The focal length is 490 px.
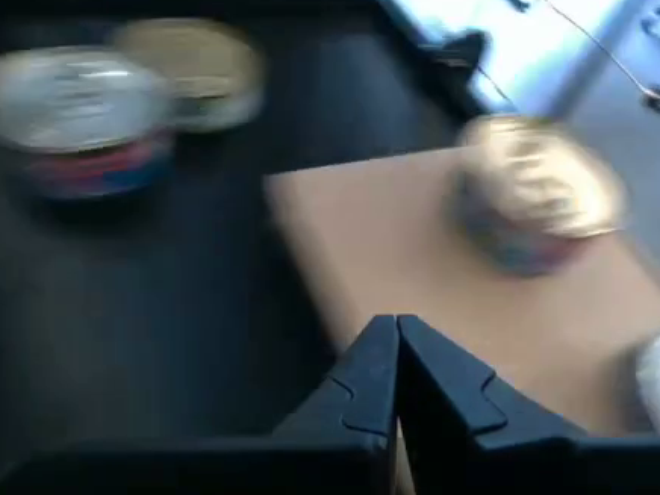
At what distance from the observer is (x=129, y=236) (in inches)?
10.75

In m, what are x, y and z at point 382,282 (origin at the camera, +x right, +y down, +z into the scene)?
(0.025, 0.017, 0.235)

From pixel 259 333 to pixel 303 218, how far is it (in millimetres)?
63

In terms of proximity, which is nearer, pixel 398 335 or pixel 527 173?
pixel 398 335

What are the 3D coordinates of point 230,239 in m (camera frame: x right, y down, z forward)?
(-0.056, -0.004, 0.286)

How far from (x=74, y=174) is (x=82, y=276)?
0.053 meters

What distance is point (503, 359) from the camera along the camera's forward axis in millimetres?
222

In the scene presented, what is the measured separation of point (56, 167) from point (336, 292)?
0.157 metres

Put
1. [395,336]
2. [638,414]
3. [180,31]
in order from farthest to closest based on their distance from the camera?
1. [180,31]
2. [638,414]
3. [395,336]

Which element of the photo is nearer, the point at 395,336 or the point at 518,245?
the point at 395,336

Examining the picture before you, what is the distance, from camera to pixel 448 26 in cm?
46.8

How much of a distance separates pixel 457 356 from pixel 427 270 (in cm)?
16.6

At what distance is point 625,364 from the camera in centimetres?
23.4

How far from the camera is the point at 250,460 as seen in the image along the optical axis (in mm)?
35

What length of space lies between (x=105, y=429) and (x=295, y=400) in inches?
3.24

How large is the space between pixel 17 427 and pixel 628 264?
31.7 centimetres

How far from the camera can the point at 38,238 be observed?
0.855ft

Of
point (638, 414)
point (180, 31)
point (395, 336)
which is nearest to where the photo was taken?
point (395, 336)

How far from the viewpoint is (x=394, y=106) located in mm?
403

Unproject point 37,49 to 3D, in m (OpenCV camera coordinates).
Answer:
(-0.202, -0.137, 0.351)

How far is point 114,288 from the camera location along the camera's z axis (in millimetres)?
253

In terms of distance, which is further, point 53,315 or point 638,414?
point 53,315

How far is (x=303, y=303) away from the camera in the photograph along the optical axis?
0.270 m
